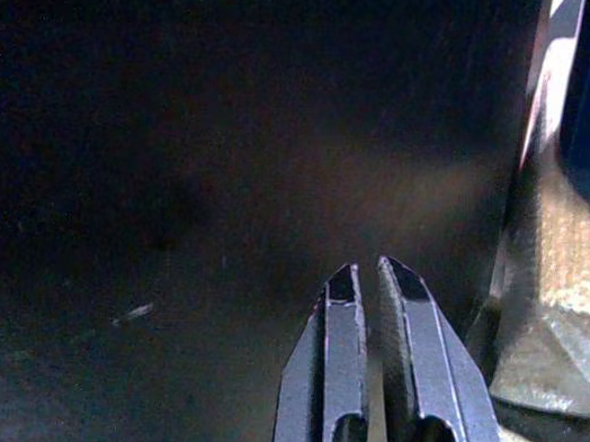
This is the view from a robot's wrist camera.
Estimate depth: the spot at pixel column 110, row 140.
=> 9 centimetres
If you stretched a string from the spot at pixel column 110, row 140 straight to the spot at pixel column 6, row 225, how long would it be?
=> 3 centimetres
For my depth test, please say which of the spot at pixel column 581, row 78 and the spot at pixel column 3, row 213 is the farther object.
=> the spot at pixel column 581, row 78
